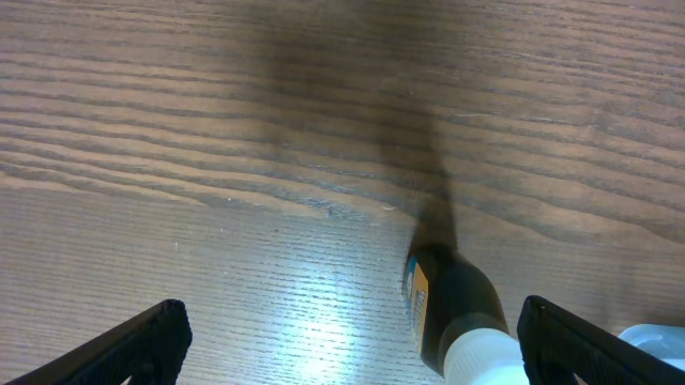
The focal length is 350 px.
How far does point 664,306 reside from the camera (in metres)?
0.214

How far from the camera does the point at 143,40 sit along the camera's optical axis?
0.679 ft

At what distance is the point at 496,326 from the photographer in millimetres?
120

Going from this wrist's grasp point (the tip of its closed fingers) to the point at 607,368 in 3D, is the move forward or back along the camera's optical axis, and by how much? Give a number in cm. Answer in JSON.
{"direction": "back", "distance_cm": 3.2}

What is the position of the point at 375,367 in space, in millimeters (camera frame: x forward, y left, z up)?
(220, -19, -111)

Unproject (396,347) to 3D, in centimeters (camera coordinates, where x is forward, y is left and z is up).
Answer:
(21.9, -3.2, -9.7)

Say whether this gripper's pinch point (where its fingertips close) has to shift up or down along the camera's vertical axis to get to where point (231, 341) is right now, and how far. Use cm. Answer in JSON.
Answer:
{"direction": "down", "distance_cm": 6.1}

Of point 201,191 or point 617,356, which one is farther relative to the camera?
point 201,191

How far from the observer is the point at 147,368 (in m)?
0.079

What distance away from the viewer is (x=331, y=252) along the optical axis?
0.705 feet

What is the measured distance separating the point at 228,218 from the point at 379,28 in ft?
0.480

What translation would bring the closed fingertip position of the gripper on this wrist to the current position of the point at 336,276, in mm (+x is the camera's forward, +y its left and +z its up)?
(121, 5, -18)

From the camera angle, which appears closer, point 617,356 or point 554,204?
point 617,356

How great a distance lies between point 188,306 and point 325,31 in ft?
0.623

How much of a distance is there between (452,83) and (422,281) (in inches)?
4.63

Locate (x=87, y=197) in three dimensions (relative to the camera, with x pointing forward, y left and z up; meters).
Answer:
(0.215, 0.162, -0.002)

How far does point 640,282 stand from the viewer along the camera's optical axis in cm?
21.3

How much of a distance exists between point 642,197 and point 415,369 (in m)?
0.175

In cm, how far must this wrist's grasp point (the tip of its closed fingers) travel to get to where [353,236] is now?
11.9

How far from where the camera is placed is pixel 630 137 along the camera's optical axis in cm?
20.6

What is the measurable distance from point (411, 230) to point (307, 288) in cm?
7.4

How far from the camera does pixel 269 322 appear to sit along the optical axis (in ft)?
0.719

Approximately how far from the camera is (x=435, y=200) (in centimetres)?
21.1

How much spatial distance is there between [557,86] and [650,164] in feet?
0.244
